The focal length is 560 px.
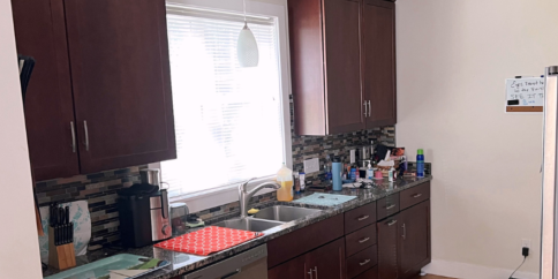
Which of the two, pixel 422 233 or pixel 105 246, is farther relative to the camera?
pixel 422 233

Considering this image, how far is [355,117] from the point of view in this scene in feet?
13.7

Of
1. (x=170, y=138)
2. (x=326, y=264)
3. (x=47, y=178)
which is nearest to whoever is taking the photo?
(x=47, y=178)

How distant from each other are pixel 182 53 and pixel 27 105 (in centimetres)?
121

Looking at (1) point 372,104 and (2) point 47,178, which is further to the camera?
(1) point 372,104

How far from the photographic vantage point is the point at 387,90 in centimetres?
457

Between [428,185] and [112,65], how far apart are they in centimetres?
296

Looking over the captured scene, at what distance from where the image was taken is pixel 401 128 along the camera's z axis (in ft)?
15.7

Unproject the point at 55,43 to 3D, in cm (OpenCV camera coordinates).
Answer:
(-86, -37, 227)

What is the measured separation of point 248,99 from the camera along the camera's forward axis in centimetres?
374

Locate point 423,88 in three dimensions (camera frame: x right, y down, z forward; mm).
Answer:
(1203, -427, 4587)

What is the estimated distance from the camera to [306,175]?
13.8ft

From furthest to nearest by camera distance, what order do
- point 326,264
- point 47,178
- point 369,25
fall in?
1. point 369,25
2. point 326,264
3. point 47,178

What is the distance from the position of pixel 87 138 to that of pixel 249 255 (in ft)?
3.15

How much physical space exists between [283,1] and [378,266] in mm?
1992

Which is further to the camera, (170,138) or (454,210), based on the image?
(454,210)

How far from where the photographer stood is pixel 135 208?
2770mm

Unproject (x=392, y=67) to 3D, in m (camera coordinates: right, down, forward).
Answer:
(0.95, -0.60, 4.63)

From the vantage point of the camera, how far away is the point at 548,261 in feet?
7.50

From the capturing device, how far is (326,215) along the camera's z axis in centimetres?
337

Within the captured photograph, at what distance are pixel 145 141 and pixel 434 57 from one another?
2.74 metres

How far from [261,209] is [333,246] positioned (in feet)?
1.78

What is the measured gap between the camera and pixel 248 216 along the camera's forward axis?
3520mm
